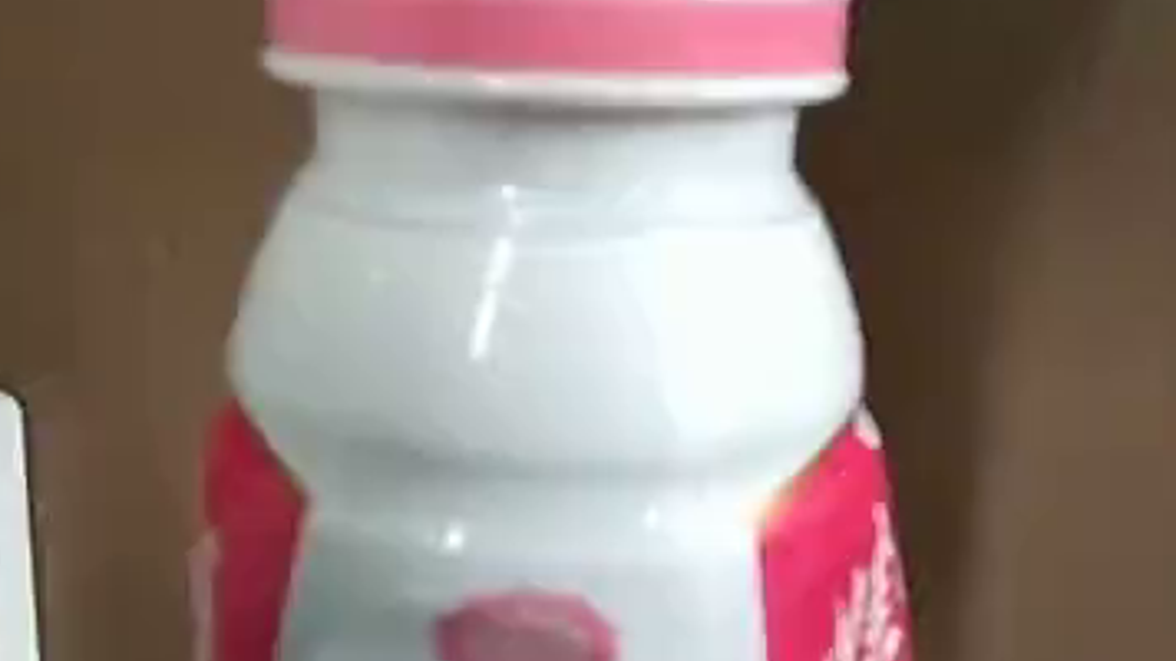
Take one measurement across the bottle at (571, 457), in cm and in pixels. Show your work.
Physical size ≈ 4.5 cm
Edge pixels: (216, 457), (883, 457)
Size in the image = 883 - 216 = 667 px
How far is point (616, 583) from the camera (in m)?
0.076
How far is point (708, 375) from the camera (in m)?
0.077
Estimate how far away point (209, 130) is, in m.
0.250
